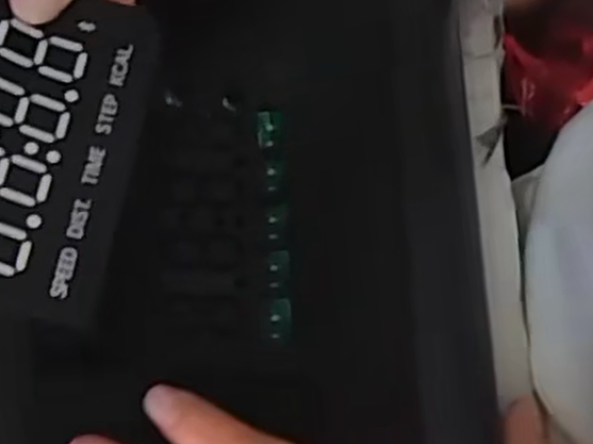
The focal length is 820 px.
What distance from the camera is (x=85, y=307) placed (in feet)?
0.626

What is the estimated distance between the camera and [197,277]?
0.237 meters

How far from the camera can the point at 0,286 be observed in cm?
18.5

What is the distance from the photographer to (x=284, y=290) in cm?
24.4

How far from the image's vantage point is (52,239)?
0.196 meters

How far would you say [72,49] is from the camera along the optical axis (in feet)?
0.719

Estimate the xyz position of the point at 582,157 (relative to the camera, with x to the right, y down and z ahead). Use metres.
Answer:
(0.107, -0.024, 0.327)

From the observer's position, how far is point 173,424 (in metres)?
0.209

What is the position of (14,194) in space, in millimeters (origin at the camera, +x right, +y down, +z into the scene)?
(-69, -7, 196)

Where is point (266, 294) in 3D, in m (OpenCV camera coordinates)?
(-0.009, 0.022, 0.241)

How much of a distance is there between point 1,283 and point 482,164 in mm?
182

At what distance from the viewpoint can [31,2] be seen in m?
0.213

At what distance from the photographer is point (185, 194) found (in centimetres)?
24.3
